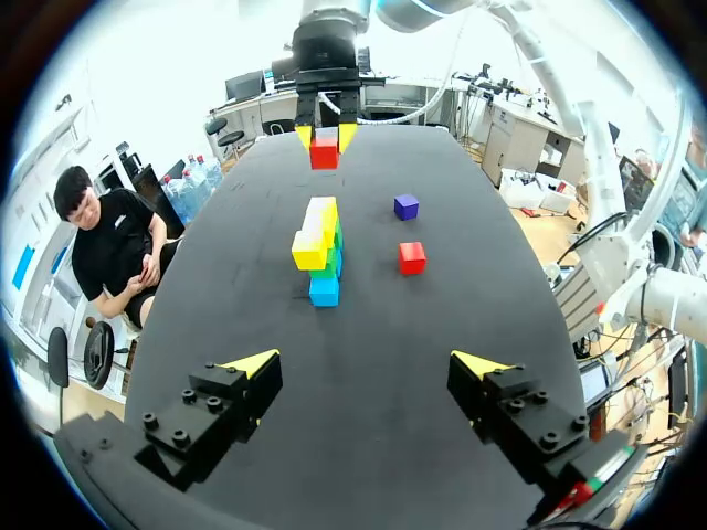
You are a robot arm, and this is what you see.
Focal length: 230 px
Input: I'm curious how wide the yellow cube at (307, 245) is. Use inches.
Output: 1.4 inches
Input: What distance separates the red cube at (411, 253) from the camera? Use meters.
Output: 0.295 meters
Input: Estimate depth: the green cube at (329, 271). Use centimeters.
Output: 26.4 centimeters
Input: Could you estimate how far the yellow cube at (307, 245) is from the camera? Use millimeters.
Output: 230 millimeters
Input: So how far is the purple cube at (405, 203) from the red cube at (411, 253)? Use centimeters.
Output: 10.7 centimeters
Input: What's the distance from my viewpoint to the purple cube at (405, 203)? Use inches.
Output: 14.2 inches
